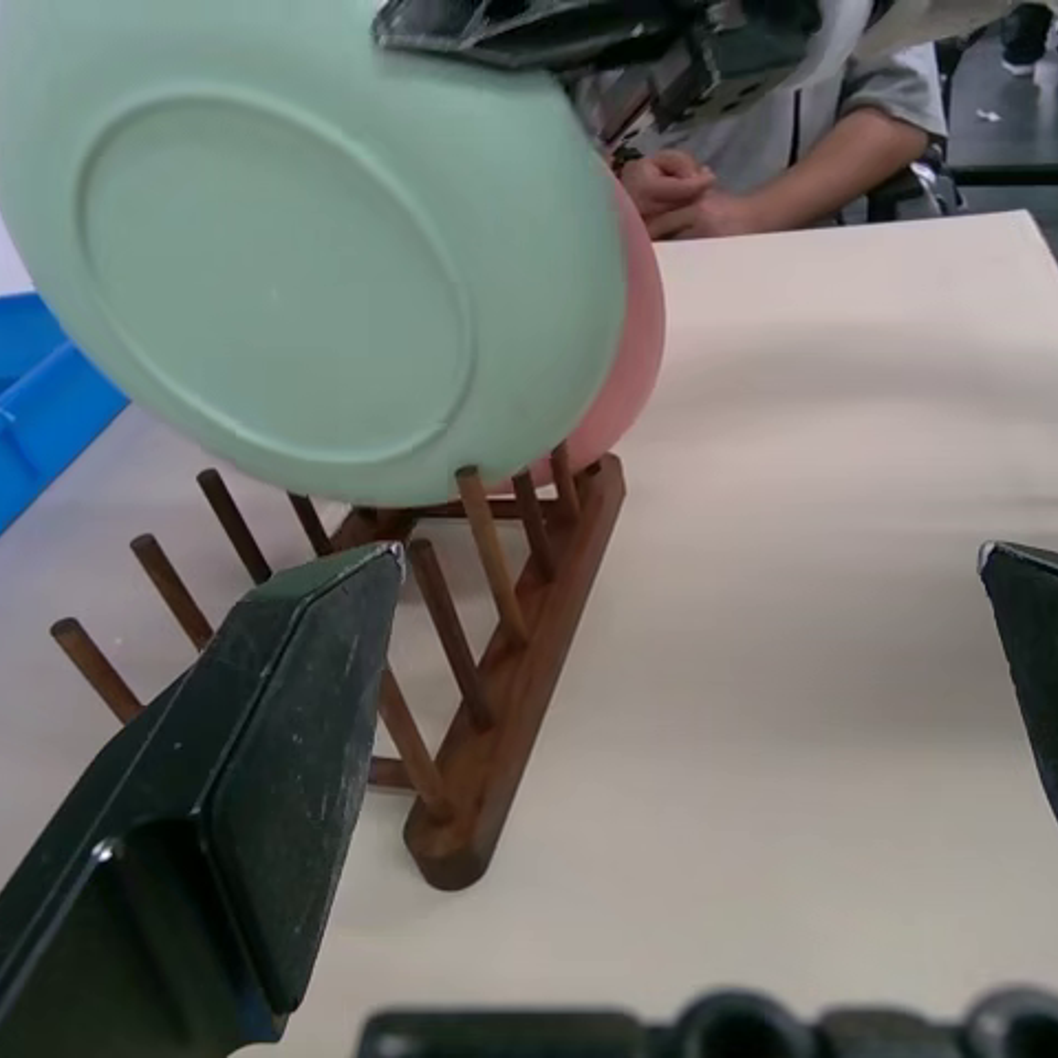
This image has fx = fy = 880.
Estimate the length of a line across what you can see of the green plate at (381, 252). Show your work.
Real size: about 17.4 cm
Edges: (20, 252), (620, 252)
Size in pixels = 620 - 20 = 600 px
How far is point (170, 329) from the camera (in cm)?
25.7
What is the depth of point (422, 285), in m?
0.229
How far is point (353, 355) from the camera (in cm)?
25.1
